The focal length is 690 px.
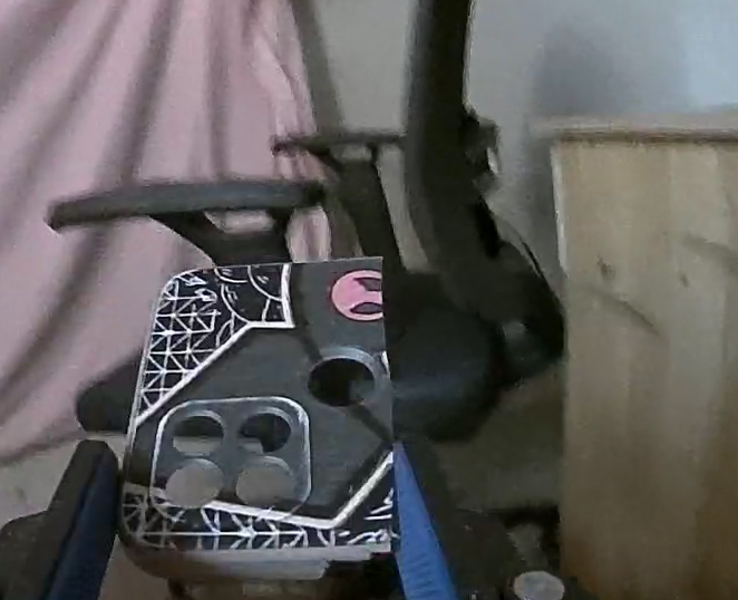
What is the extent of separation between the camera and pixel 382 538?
0.105m

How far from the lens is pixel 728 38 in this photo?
5.827 ft

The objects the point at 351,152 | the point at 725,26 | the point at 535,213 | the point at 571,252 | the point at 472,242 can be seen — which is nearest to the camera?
the point at 472,242

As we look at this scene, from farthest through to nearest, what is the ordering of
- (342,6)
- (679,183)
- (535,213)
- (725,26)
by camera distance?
(725,26) > (535,213) > (342,6) > (679,183)

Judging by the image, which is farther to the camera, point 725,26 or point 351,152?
point 725,26

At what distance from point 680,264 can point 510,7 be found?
41.40 inches

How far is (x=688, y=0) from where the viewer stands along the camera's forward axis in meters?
1.669

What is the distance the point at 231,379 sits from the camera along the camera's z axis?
0.406ft

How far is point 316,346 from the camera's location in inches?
5.12

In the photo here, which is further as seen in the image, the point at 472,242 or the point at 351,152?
the point at 351,152

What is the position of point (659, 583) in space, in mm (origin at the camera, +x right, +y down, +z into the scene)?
(301, 278, 602)

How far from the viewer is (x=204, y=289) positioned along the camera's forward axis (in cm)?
13.8

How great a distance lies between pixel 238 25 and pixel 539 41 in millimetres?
712

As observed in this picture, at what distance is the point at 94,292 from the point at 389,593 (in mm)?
671

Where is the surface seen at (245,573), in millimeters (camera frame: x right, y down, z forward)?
(-19, 45, 105)

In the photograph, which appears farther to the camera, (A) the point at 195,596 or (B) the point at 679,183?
(A) the point at 195,596

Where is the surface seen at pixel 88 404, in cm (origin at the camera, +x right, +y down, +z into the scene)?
(-28.0, 10.7, 64.4)

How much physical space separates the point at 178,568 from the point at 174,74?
1088 millimetres

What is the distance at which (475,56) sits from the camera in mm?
1362

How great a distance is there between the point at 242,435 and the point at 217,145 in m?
1.057

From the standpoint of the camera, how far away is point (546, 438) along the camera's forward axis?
4.599ft

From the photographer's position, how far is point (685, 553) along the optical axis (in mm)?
566

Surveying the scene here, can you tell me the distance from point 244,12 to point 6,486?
0.949 metres
